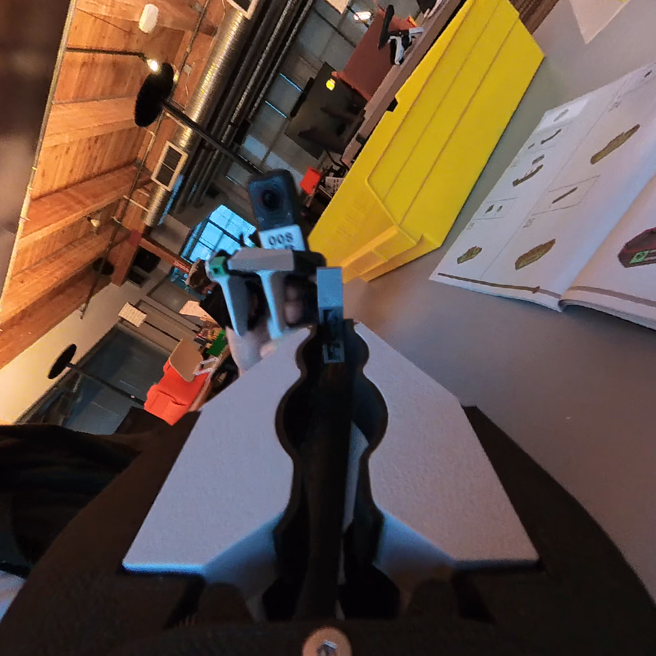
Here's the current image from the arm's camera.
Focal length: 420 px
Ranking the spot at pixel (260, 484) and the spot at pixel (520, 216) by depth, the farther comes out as the spot at pixel (520, 216).
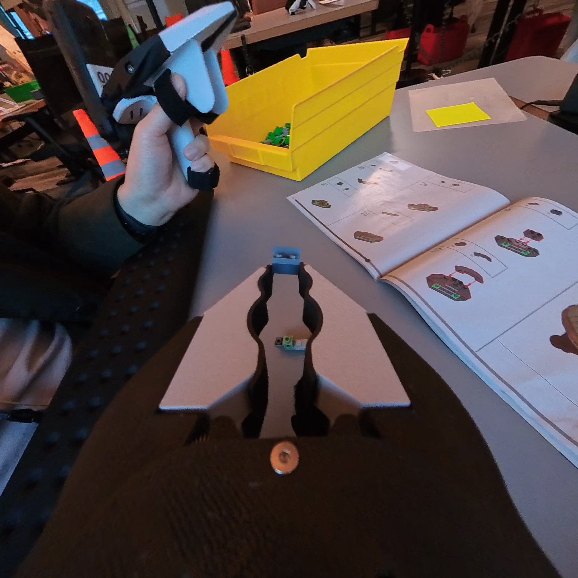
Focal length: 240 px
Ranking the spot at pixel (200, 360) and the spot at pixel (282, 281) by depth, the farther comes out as the spot at pixel (282, 281).
